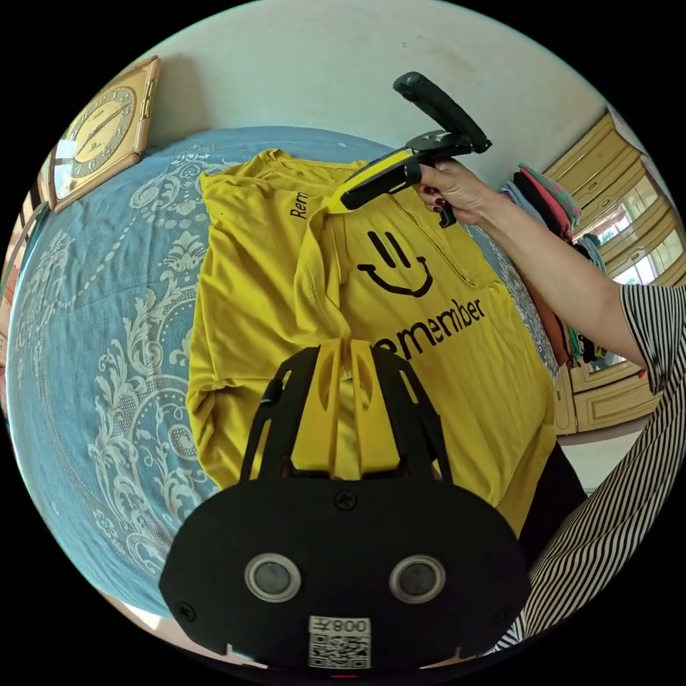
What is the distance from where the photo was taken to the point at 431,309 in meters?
0.369

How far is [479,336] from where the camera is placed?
15.72 inches

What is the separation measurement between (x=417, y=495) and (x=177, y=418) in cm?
27.5

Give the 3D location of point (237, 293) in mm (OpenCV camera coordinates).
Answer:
(-150, -78, 253)

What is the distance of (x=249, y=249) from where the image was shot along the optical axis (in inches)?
10.82

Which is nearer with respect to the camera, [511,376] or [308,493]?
[308,493]

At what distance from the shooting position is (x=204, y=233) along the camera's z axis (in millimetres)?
270

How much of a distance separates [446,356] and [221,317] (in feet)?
1.224

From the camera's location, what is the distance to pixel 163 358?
8.03 inches

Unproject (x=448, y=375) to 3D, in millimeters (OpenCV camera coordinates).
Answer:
(188, 48, 332)

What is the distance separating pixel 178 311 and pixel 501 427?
62.8cm

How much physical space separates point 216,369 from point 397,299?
12.08 inches

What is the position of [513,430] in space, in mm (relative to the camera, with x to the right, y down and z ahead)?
(393, 190, 344)

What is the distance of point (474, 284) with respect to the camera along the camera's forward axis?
45.1 cm

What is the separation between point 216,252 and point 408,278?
1.146ft

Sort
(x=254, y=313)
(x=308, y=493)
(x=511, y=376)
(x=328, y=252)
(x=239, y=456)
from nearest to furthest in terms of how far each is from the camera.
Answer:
(x=308, y=493) → (x=239, y=456) → (x=254, y=313) → (x=328, y=252) → (x=511, y=376)

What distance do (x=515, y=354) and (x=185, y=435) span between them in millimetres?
728

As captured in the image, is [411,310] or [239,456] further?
[411,310]

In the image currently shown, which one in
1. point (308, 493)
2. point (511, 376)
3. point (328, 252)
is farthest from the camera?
point (511, 376)

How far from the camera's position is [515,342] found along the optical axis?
457mm

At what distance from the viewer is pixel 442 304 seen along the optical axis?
38.6 cm

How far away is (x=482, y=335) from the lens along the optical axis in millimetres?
405

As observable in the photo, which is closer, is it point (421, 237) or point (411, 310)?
point (411, 310)
